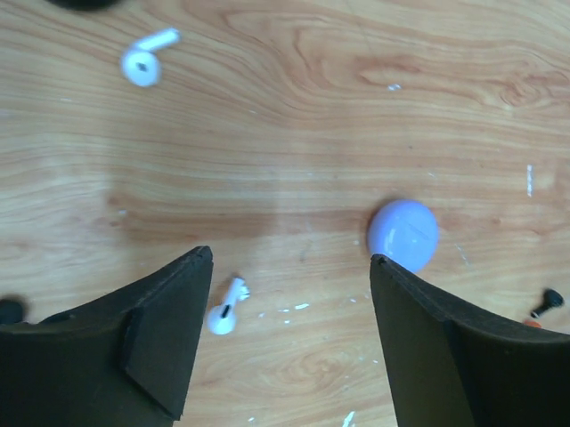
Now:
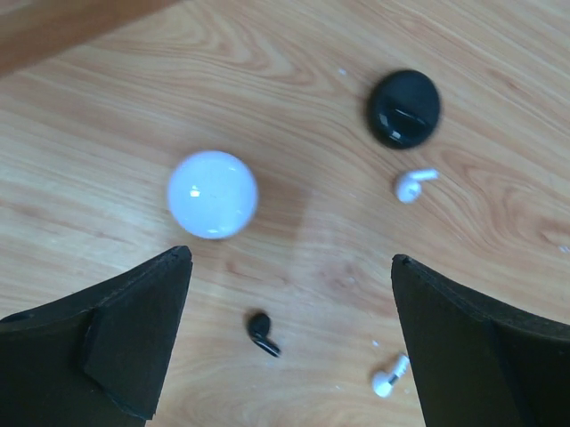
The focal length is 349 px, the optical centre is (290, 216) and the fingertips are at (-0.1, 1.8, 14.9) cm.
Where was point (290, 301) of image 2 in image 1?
[44, 269]
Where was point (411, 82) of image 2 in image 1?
out of view
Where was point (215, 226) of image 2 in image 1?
out of view
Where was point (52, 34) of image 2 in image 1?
out of view
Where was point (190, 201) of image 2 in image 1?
out of view
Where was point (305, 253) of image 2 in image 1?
[34, 201]
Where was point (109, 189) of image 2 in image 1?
out of view
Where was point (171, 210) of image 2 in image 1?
out of view
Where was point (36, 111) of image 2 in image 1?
out of view
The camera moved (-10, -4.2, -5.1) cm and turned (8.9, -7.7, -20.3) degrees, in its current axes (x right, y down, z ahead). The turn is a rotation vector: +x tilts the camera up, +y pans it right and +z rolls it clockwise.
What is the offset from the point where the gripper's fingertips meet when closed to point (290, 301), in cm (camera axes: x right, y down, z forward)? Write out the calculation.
In image 1: (44, 269)
Lens distortion: small
Without the rotation = (44, 269) rotated by (-8.9, 7.7, 20.3) degrees = (93, 242)
Parallax in x = 93 - 290 = -197 px
Pixels from centre = 93 - 290 = -197 px
Depth = (focal length * move right - pixels from centre * move ahead) / parallax = (349 * (-10) - (-197) * (-5.1)) / (-197) = (-3490 - 1004.7) / (-197) = -4494.7 / (-197) = 22.8 cm
Right of the camera = (x - centre x) * depth / focal length = (290 - 290) * 22.8 / 349 = 0.0 cm
Down from the camera = (y - centre y) * depth / focal length = (301 - 216) * 22.8 / 349 = 5.6 cm
Offset = (right, down, depth) - fingertips = (0.0, 5.6, 22.8) - (-0.1, 1.8, 14.9) = (0.1, 3.8, 7.9) cm
Between the fingers? no
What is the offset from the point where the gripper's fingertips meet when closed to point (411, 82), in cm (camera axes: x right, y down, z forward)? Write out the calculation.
In image 1: out of view, so can't triangulate
Depth: about 20.7 cm
Right of the camera: about 7.3 cm
Down from the camera: about -8.1 cm
Offset = (right, down, depth) - fingertips = (7.3, -8.1, 20.7) - (-0.1, 1.8, 14.9) = (7.4, -9.9, 5.8) cm
Between the fingers? no
